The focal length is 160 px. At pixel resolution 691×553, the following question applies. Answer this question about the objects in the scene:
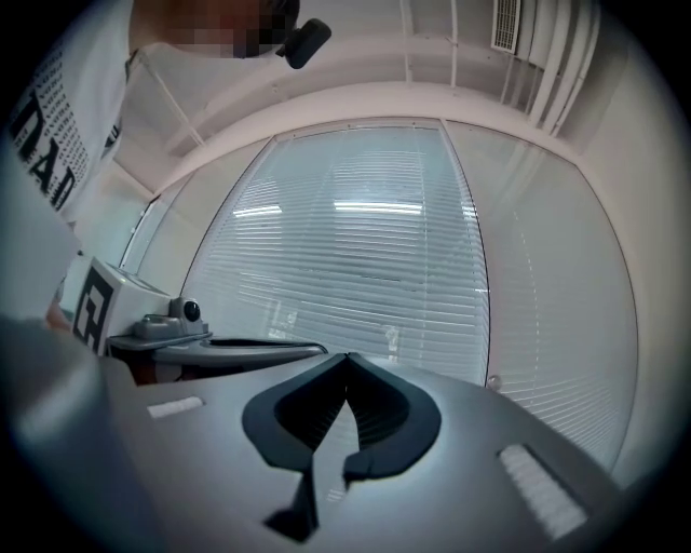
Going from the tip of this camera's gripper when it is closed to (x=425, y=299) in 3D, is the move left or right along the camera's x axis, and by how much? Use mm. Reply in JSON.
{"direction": "right", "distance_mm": 187}

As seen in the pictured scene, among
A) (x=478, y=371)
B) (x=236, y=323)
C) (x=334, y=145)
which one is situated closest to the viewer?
(x=478, y=371)

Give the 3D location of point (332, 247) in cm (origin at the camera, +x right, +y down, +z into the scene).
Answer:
(-3.9, -7.0, 43.5)

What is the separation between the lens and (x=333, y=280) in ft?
1.32

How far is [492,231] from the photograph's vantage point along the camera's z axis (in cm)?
35.0

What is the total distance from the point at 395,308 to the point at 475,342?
0.20m

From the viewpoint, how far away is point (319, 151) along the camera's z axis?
62.3 cm

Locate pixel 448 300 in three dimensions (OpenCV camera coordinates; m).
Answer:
(0.233, 0.062, 0.333)

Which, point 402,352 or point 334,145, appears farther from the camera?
point 334,145

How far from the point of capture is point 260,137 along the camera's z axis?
0.81 metres

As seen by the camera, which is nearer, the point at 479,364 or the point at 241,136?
the point at 479,364

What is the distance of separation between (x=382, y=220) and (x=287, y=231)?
0.954ft

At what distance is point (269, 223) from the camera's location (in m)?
0.52

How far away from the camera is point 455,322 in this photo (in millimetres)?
315

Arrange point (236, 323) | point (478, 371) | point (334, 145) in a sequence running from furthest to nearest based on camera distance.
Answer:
point (334, 145), point (236, 323), point (478, 371)

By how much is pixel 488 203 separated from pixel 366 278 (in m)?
0.44

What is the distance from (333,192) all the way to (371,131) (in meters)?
0.45

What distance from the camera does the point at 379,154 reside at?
1.779 ft

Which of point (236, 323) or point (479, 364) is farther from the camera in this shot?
point (236, 323)

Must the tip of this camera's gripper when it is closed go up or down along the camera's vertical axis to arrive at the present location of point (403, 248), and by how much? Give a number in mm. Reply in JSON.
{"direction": "up", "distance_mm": 115}

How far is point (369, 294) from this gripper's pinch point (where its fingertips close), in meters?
0.28

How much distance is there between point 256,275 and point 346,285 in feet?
0.91

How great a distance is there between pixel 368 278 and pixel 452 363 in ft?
0.89

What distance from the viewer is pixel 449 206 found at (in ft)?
1.34

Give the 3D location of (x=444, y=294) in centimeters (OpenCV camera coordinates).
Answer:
(22.5, 4.8, 34.0)

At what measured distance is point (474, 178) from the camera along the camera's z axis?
414 millimetres

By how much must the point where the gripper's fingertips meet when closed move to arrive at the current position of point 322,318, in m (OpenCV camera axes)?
(-0.051, 0.053, 0.269)
